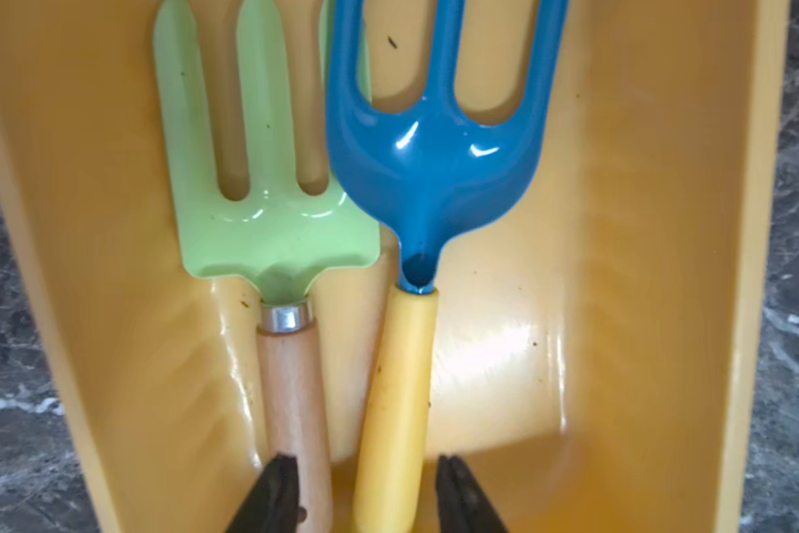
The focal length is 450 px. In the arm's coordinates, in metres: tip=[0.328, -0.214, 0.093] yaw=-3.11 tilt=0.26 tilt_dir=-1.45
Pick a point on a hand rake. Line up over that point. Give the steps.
Hand rake: pixel (432, 162)
Spot straight below the gripper: (370, 320)
Gap right in the picture ≈ 0.021 m
Gap up in the picture ≈ 0.058 m
Picture right, in the arm's axes = (cos(yaw), sin(yaw)) = (cos(-3.11), sin(-3.11)) = (-1.000, -0.032)
Picture up, in the arm's axes = (-sin(yaw), cos(yaw)) = (0.032, -1.000)
Move = gap right × picture right + gap up × picture up = 0.021 × (-1.000, -0.032) + 0.058 × (0.032, -1.000) = (-0.019, -0.059) m
New position = tip + move = (0.328, -0.214) + (-0.019, -0.059) = (0.309, -0.273) m
Length of the move = √((-0.019)² + (-0.059)²) = 0.062 m
Lined up to begin with (within 0.02 m)? 0.062 ≥ 0.02, so no
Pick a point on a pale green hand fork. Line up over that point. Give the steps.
Pale green hand fork: pixel (272, 231)
Spot straight below the gripper: (370, 320)
Gap right in the picture ≈ -0.035 m
Gap up in the picture ≈ 0.035 m
Picture right, in the arm's axes = (cos(yaw), sin(yaw)) = (cos(-3.11), sin(-3.11)) = (-1.000, -0.032)
Picture up, in the arm's axes = (-sin(yaw), cos(yaw)) = (0.032, -1.000)
Move = gap right × picture right + gap up × picture up = -0.035 × (-1.000, -0.032) + 0.035 × (0.032, -1.000) = (0.036, -0.034) m
New position = tip + move = (0.328, -0.214) + (0.036, -0.034) = (0.364, -0.248) m
Length of the move = √(0.036² + (-0.034)²) = 0.050 m
Lined up to begin with (within 0.02 m)? 0.050 ≥ 0.02, so no
